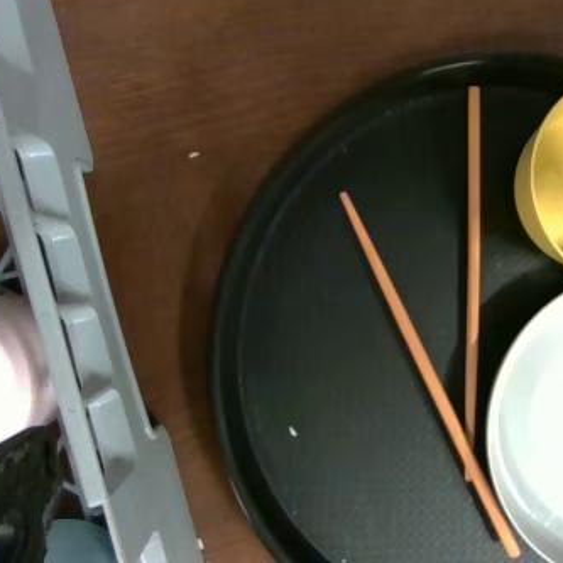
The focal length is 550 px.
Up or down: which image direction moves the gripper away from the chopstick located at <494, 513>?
up
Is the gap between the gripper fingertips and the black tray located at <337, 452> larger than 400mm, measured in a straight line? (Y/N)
N
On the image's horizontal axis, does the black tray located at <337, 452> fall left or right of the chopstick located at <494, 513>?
left
